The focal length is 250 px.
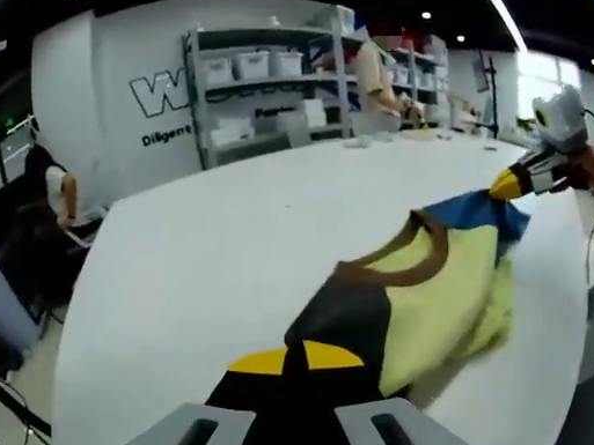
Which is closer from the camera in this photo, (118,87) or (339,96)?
(118,87)

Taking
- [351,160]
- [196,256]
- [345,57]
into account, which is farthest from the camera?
[345,57]

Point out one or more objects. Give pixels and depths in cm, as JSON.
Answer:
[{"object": "person", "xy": [378, 76], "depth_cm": 138.5}, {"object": "garment", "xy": [435, 290], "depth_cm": 16.0}, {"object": "white table", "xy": [215, 232], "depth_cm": 45.4}]

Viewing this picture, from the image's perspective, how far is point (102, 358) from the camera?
0.635 ft

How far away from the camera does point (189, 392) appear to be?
17.3 centimetres

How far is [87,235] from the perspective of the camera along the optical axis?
4.233ft

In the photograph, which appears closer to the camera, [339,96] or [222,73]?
[222,73]

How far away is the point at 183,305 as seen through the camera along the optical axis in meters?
0.28

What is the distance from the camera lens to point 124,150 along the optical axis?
1.96 metres

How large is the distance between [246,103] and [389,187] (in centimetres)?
245.6

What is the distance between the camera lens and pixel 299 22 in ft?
8.12

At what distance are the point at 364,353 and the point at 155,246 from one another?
0.45m

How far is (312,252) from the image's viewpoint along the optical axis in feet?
1.20

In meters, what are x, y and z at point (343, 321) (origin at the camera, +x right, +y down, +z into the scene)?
(0.027, 0.056, 0.130)

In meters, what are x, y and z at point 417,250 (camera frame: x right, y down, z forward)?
(0.114, 0.025, 0.213)

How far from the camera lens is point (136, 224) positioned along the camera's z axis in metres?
0.55

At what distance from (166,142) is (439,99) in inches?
181.27

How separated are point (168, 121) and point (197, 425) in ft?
8.84
